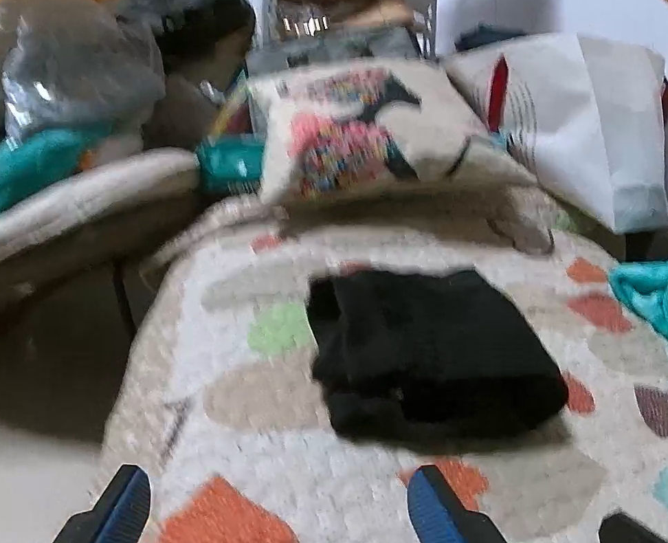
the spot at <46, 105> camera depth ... 0.524 m
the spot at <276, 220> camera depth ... 0.579 m
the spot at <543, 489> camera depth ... 0.240 m
